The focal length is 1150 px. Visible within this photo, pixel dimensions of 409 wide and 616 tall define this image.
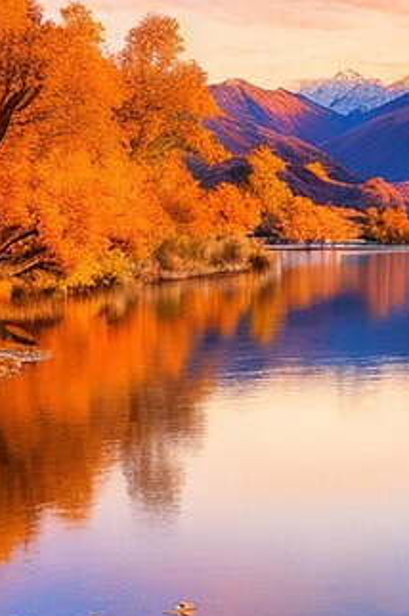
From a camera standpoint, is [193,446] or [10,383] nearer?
[193,446]

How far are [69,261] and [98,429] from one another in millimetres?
35346

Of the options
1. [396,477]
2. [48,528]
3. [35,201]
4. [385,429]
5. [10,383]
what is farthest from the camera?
[35,201]

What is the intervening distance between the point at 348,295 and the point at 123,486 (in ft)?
168

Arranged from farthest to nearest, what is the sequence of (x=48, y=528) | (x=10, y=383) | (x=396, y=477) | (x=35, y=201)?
1. (x=35, y=201)
2. (x=10, y=383)
3. (x=396, y=477)
4. (x=48, y=528)

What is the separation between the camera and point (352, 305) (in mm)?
61653

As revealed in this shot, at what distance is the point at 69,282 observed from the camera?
63.8 metres

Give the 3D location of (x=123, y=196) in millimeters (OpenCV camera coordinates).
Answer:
(-4354, -6004, 61742)

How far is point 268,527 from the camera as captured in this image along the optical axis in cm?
1685

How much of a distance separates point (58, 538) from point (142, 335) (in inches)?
1116

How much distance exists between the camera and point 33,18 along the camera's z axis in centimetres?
5978

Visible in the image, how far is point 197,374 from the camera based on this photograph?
3412 centimetres

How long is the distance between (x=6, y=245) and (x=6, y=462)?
4198 cm

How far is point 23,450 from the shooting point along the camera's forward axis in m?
21.8

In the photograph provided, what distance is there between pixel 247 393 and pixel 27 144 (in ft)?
107

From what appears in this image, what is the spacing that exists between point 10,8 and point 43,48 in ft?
10.2

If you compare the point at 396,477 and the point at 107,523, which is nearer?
the point at 107,523

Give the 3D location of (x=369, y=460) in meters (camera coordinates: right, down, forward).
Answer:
(3.10, 2.84, 21.65)

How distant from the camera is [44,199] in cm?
5612

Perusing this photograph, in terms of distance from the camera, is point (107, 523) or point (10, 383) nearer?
point (107, 523)

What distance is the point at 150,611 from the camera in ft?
43.1

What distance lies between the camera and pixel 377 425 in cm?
2526

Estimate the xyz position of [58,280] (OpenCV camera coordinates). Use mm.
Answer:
(-8218, -1586, 65372)
